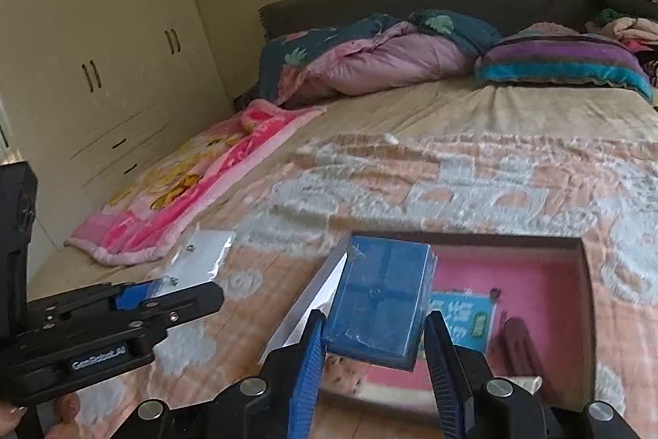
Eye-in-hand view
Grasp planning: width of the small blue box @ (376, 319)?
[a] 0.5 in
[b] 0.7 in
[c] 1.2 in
[c] 1.2 in
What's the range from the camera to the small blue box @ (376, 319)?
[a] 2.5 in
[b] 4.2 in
[b] 4.2 in
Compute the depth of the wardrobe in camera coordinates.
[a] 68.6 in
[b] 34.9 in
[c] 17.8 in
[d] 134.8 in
[a] 68.6 in
